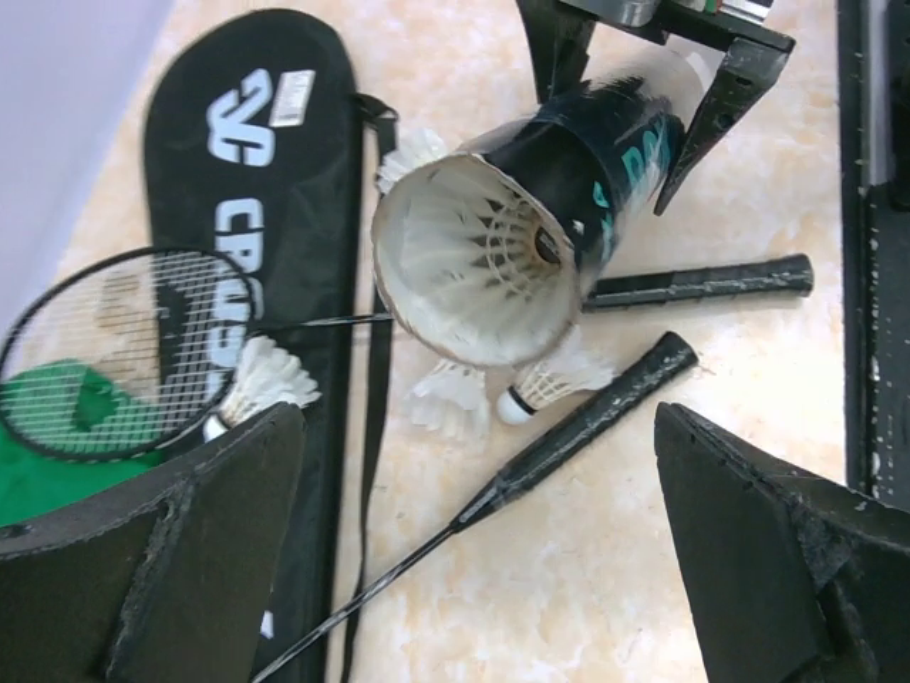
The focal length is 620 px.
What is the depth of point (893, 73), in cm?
47.2
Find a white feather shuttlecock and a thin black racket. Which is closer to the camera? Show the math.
White feather shuttlecock: pixel (573, 370), depth ≈ 40.6 cm
Thin black racket: pixel (121, 349), depth ≈ 52.5 cm
Compare the depths: 40.6 < 52.5
Closer to the camera: white feather shuttlecock
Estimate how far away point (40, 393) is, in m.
0.51
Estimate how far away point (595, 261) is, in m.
0.19
